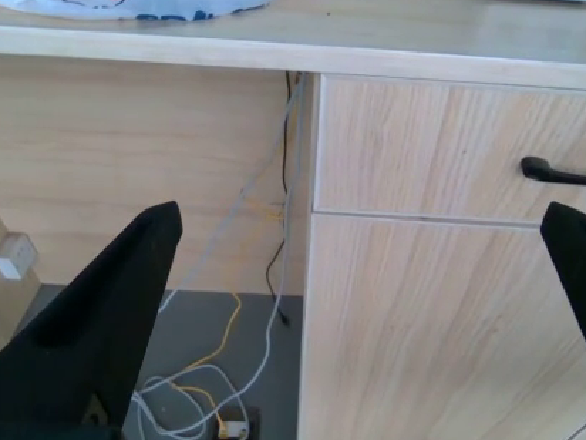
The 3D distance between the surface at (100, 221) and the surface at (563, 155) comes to 955 millimetres.
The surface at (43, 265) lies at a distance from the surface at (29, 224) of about 156 millimetres.
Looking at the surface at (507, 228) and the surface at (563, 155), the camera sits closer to the surface at (563, 155).
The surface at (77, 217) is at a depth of 1054 millimetres.
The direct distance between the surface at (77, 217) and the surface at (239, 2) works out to 861 millimetres.
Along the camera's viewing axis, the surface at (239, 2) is 322 millimetres out.
